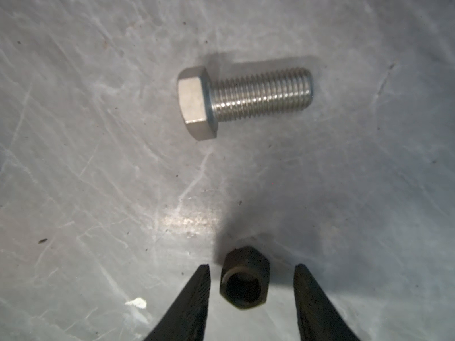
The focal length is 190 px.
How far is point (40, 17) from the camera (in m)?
0.090
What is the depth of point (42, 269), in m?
0.118
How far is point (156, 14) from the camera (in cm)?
8.5
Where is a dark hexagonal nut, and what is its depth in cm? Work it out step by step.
Location: (245, 269)
Endpoints: (221, 274), (269, 281)
Size in pixels = sqrt((269 - 221)^2 + (281 - 274)^2) = 49 px
Actual size: about 2.3 cm
Distance = focal length * actual size / size in pixels = 190 * 2.3 / 49 = 8.9 cm
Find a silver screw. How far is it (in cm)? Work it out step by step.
Location: (277, 91)
Endpoints: (180, 106), (312, 83)
Size in pixels = sqrt((312 - 180)^2 + (106 - 83)^2) = 134 px
Actual size: about 4.9 cm
Distance = focal length * actual size / size in pixels = 190 * 4.9 / 134 = 6.9 cm
